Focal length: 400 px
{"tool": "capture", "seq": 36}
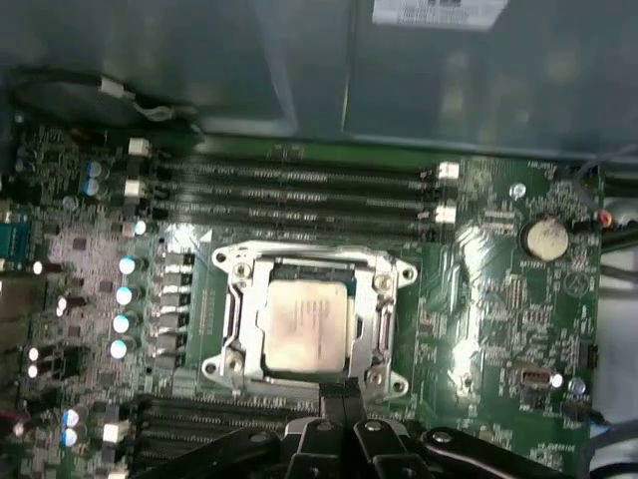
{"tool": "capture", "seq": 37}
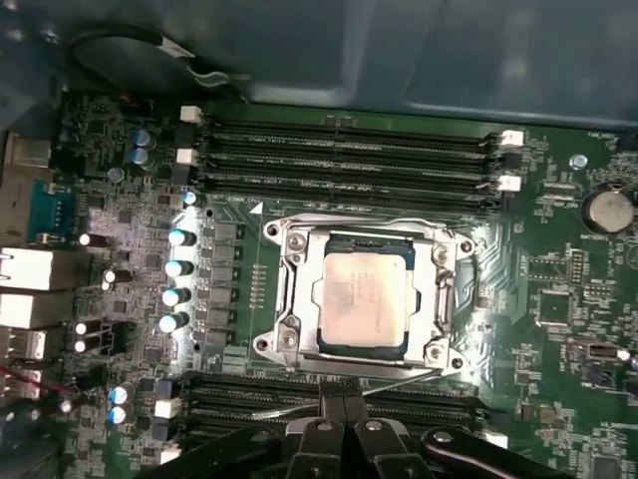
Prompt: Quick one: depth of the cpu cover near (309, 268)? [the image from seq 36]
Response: 19.5 centimetres or so.

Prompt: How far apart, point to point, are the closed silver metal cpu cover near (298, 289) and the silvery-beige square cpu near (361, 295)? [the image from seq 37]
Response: Just about 2.9 centimetres.

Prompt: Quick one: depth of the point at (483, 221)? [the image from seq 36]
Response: The depth is 19.8 centimetres.

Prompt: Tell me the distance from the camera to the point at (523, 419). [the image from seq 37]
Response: It's about 18.7 centimetres away.

